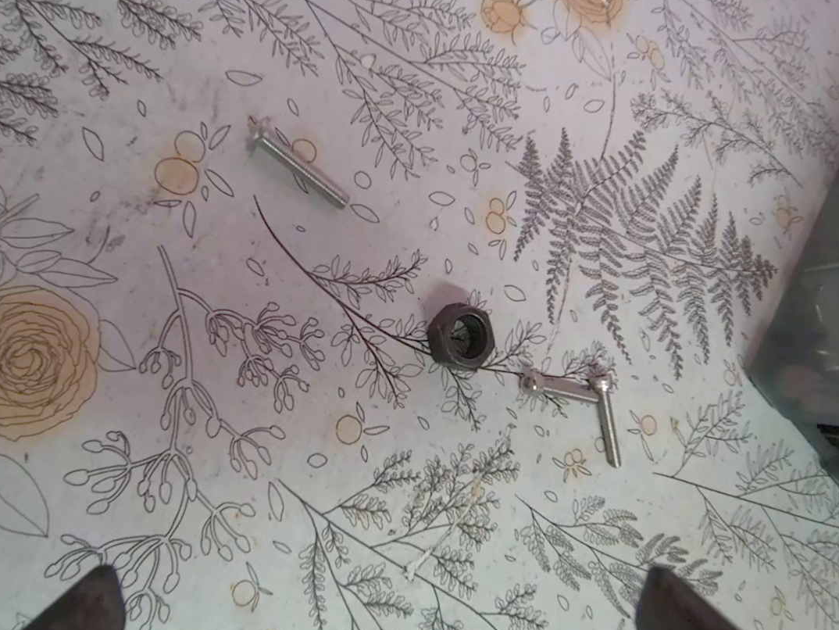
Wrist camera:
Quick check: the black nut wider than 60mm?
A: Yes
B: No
B
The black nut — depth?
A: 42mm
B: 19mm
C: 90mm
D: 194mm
D
